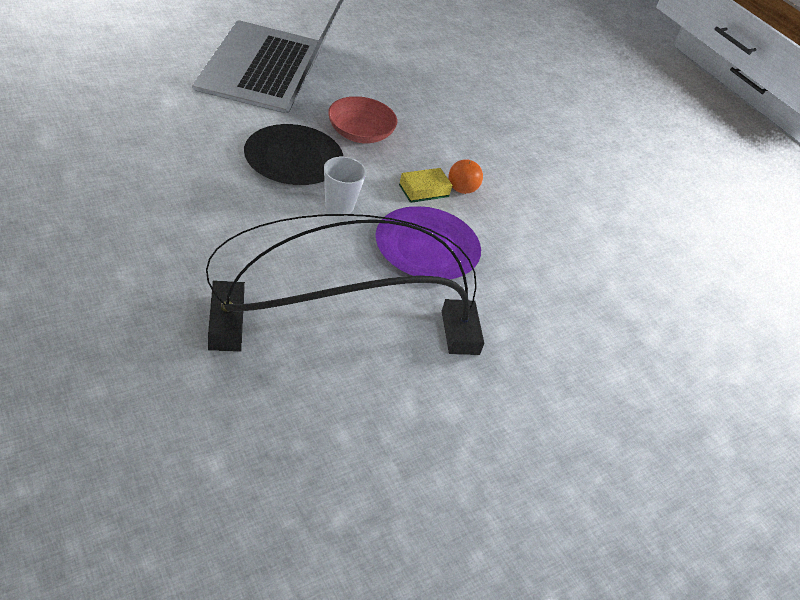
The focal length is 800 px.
<question>Find the depth of the sponge at pixel (x=425, y=185).</question>
<answer>1.73m.</answer>
<question>Find the depth of the plate at pixel (x=423, y=248).</question>
<answer>1.63m.</answer>
<question>Find the depth of pixel (x=464, y=239).</question>
<answer>1.66m.</answer>
<question>Find the depth of the laptop at pixel (x=261, y=65).</question>
<answer>1.98m.</answer>
<question>Find the depth of pixel (x=678, y=143).</question>
<answer>2.09m.</answer>
<question>Find the depth of pixel (x=2, y=578).</question>
<answer>1.05m.</answer>
<question>Length of the straight line joining the laptop at pixel (x=261, y=65) and the plate at pixel (x=423, y=248)?</question>
<answer>0.71m.</answer>
<question>I want the one farther from the camera, pixel (x=0, y=125) or pixel (x=145, y=592).</question>
<answer>Pixel (x=0, y=125).</answer>
